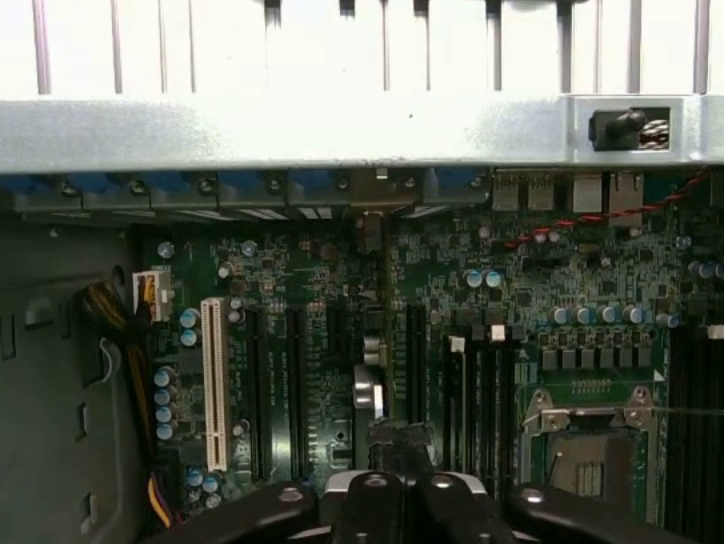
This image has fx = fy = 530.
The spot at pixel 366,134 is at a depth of 119 mm.
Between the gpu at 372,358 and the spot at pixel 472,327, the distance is 67 mm.
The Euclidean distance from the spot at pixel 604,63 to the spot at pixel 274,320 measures 228 mm.
